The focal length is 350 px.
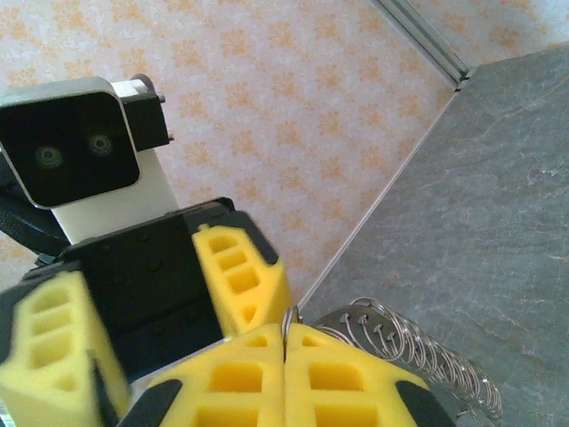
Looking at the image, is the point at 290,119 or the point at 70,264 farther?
the point at 290,119

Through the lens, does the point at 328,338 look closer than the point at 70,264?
Yes

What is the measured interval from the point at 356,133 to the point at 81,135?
683mm

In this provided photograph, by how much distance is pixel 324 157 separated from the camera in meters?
0.755

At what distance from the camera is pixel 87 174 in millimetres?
136

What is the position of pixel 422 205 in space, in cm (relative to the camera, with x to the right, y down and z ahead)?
(22.5, -0.9, 58.1)

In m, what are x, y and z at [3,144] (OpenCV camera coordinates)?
(-0.098, -0.023, 0.118)

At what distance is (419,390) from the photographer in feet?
0.200

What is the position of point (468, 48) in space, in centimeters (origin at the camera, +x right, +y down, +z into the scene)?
(35.8, -32.3, 68.6)

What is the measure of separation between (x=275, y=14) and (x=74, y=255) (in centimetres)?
66.1

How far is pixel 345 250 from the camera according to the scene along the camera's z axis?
27.63 inches

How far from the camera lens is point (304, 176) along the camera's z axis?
0.755m

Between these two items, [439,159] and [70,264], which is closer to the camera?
[70,264]

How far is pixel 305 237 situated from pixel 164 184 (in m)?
0.631

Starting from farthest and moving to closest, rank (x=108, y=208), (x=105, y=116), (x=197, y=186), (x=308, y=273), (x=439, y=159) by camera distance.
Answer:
(x=308, y=273) → (x=197, y=186) → (x=439, y=159) → (x=108, y=208) → (x=105, y=116)

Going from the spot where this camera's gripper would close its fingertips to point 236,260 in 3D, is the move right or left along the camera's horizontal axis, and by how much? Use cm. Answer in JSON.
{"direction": "left", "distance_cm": 2.0}

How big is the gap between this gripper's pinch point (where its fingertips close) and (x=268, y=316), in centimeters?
1.6

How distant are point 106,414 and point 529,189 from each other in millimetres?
490

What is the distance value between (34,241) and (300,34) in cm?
62.6

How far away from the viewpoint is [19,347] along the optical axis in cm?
9.9

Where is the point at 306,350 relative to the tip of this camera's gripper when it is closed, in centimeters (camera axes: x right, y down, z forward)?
(0.4, -0.5, -1.8)

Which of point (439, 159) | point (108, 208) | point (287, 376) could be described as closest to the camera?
point (287, 376)

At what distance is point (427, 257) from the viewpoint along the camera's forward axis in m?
0.504

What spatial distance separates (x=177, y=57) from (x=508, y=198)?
1.964ft

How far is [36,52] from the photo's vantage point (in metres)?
0.602

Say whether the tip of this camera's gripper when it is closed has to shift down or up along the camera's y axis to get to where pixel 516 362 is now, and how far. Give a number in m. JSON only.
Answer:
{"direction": "down", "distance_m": 0.110}

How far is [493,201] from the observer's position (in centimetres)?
46.1
